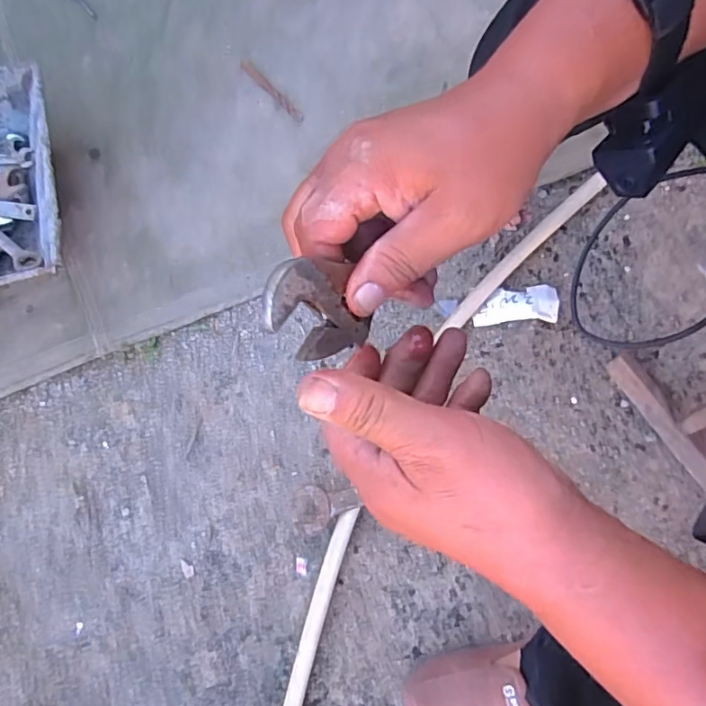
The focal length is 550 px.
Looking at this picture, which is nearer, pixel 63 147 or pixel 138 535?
pixel 138 535

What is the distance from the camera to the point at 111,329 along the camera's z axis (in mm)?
748

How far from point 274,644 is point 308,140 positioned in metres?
0.67

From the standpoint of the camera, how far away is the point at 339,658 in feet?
2.20

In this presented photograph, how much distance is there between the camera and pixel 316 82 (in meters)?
0.81

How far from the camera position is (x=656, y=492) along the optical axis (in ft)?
2.27

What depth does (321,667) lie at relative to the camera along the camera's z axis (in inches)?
26.34

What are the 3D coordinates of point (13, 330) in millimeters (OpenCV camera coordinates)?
(-463, -31, 752)

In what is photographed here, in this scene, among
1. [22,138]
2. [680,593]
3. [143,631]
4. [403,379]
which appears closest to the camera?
[680,593]

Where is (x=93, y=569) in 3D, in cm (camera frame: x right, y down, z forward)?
(-32.4, 27.0, 69.4)

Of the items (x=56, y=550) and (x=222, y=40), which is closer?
(x=56, y=550)

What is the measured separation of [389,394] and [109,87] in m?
0.82

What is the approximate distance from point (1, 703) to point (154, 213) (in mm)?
630

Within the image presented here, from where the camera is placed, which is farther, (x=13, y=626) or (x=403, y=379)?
(x=13, y=626)

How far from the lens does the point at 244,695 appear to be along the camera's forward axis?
26.13 inches

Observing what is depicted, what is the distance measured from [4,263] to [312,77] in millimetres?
502

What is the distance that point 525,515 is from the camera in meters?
0.21

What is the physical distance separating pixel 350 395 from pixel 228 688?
1.982 ft

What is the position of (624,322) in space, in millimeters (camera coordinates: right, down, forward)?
(359, -41, 731)

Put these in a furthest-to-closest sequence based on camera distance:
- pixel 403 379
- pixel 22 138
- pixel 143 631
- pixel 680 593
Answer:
pixel 22 138, pixel 143 631, pixel 403 379, pixel 680 593

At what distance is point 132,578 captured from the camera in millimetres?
691

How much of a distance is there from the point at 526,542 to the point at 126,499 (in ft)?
2.06

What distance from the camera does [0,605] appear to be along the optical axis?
68.5 cm
